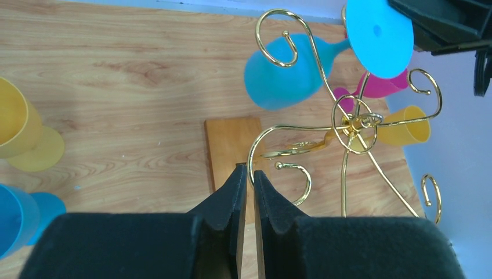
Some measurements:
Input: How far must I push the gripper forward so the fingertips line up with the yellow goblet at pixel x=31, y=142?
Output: 0.098 m
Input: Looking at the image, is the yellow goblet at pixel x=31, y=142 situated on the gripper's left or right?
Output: Left
